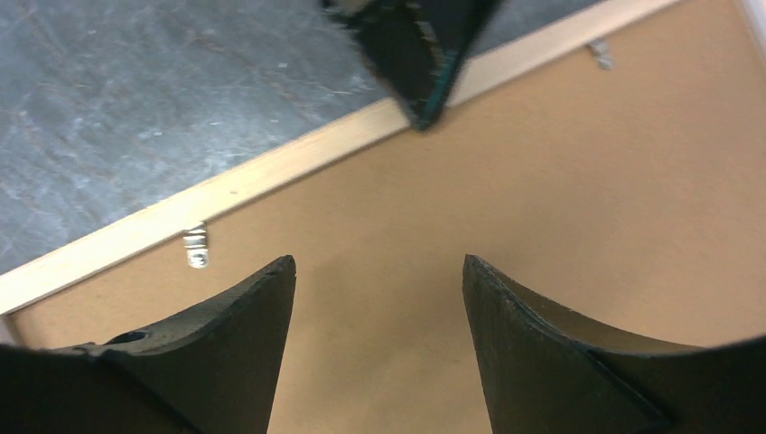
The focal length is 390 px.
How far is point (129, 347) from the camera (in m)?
0.063
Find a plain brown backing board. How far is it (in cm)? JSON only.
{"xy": [586, 178], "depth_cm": 21.0}
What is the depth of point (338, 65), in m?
0.203
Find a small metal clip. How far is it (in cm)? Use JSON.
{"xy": [195, 239], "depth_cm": 18.5}
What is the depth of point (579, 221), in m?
0.209
